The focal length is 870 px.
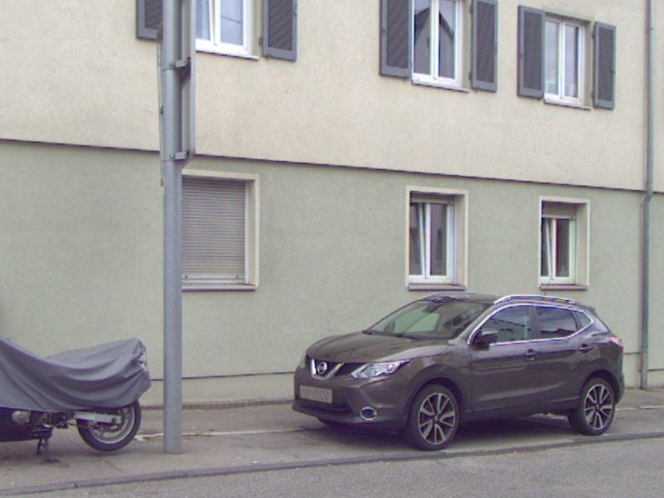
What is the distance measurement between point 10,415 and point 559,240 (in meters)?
11.2

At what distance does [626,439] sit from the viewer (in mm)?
10601

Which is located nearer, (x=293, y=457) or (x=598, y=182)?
(x=293, y=457)

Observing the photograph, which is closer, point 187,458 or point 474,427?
point 187,458

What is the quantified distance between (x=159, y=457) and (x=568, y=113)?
10338 millimetres

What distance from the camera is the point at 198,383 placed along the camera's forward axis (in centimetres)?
1119

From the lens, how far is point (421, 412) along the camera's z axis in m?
9.26

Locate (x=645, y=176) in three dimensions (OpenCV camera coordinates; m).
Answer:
(5.54, -1.22, 16.62)

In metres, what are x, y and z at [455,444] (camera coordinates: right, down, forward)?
(1.29, 2.01, 9.40)

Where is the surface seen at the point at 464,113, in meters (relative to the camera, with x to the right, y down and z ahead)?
(2.02, -2.03, 14.14)

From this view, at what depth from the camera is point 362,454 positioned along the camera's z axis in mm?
8573

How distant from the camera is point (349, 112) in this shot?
1268 centimetres

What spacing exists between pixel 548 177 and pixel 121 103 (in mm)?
7696

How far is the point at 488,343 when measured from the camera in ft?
32.2

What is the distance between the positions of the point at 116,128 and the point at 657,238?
35.7 ft

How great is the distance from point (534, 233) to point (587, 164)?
169 cm

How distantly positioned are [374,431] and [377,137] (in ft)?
15.5

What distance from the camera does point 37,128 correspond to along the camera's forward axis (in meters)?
9.90

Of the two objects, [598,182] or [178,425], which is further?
[598,182]

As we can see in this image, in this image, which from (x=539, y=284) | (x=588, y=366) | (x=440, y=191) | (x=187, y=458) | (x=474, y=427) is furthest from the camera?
(x=539, y=284)

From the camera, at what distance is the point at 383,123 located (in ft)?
43.0

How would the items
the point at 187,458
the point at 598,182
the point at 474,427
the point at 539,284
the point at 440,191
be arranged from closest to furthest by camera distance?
the point at 187,458 → the point at 474,427 → the point at 440,191 → the point at 539,284 → the point at 598,182

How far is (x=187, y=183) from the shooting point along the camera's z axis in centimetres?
1136
